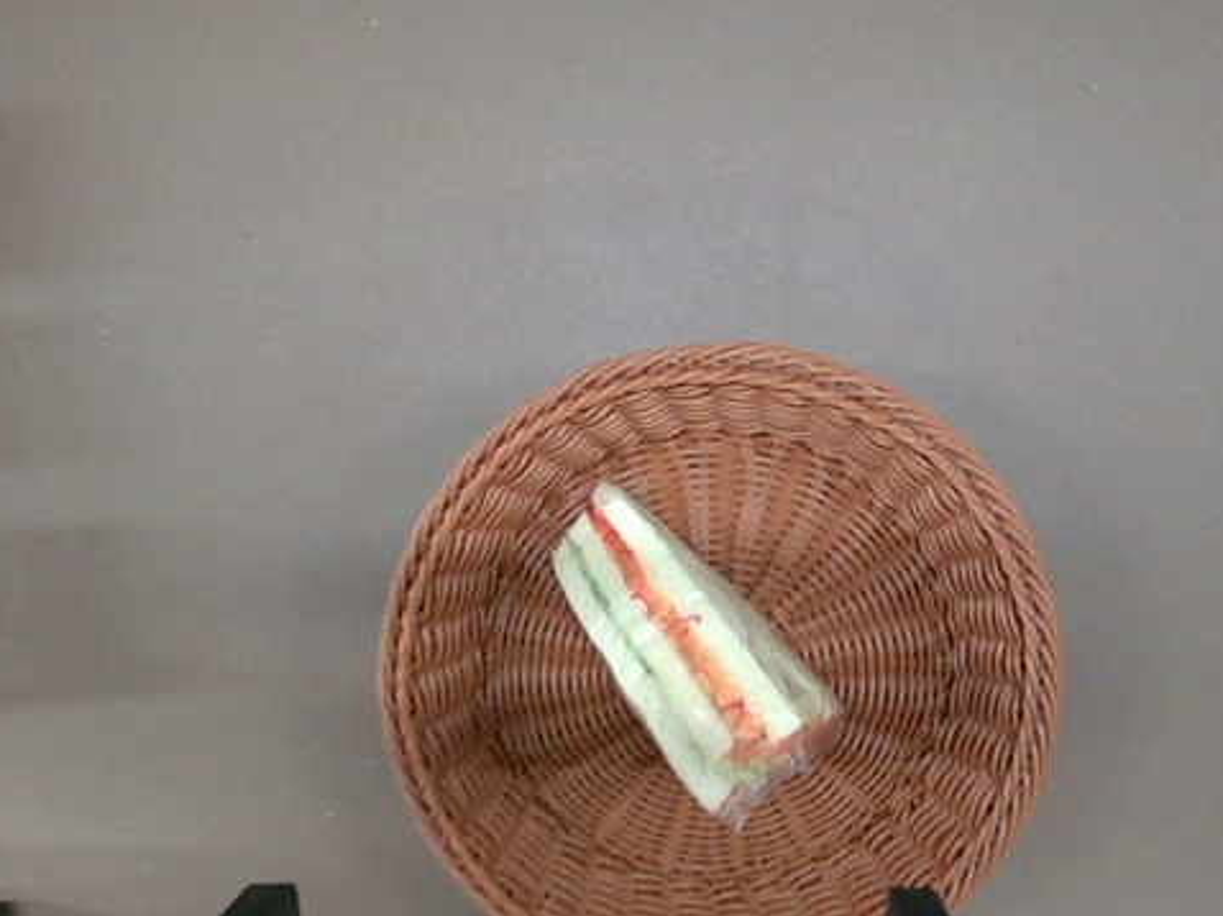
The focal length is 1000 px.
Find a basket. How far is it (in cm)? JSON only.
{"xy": [853, 518], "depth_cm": 45.5}
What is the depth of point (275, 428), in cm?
46.7
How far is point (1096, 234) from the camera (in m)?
0.444
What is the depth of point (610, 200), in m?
0.446
